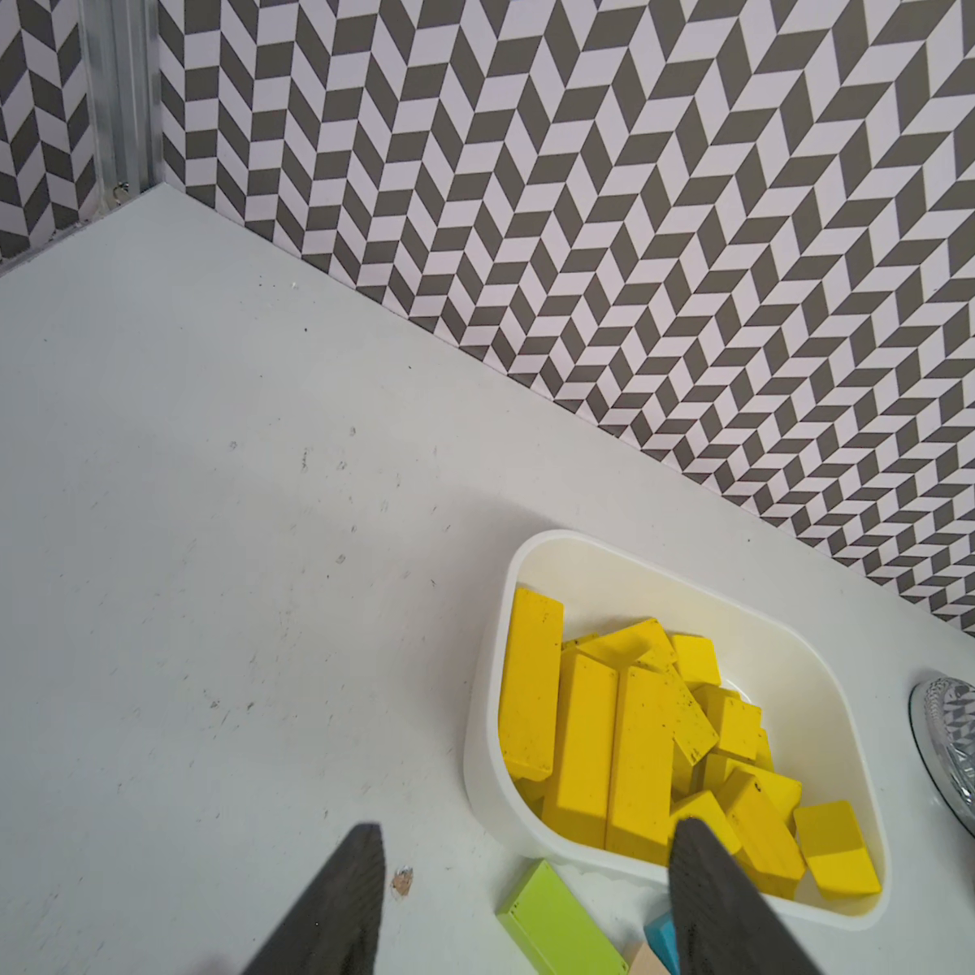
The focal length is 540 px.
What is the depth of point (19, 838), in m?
0.203
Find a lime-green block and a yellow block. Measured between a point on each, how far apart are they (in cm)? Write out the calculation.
Lime-green block: at (548, 925), depth ~ 25.7 cm
Yellow block: at (830, 838), depth ~ 30.0 cm
Difference in the image plane ~ 15.9 cm
Depth difference = 30.0 - 25.7 = 4.3 cm
Total distance = sqrt(difference in the image plane**2 + depth difference**2) = sqrt(15.9**2 + 4.3**2) = 16.5 cm
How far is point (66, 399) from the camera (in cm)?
30.1
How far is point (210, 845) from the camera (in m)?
0.227
